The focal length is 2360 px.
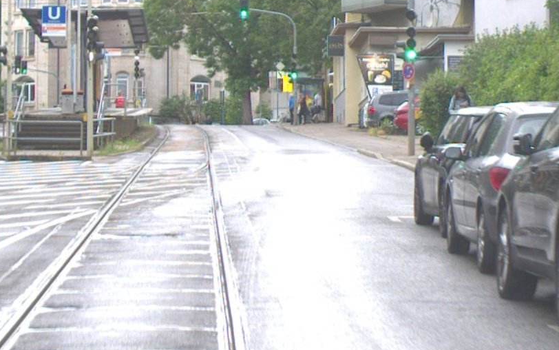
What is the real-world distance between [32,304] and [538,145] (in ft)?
12.7

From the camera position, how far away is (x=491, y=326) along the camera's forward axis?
631 inches

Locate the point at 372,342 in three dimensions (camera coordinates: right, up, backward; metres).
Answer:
(0.59, -1.05, -15.04)

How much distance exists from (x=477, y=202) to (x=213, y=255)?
2.71 m

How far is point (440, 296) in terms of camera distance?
18.4 meters

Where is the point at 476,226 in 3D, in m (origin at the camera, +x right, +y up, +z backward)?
(1.91, -0.49, -23.00)

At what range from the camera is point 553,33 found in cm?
4854

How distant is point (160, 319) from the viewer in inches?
630

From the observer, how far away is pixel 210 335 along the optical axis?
15.1 meters

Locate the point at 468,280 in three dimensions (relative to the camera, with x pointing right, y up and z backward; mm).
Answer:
(1586, -876, -19930)

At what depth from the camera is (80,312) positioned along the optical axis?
16.7 meters

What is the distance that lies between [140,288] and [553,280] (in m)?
3.27

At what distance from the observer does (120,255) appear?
22.0m

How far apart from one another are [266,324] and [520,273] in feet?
10.2

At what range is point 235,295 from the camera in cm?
1802

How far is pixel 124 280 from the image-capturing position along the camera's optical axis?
19400 millimetres
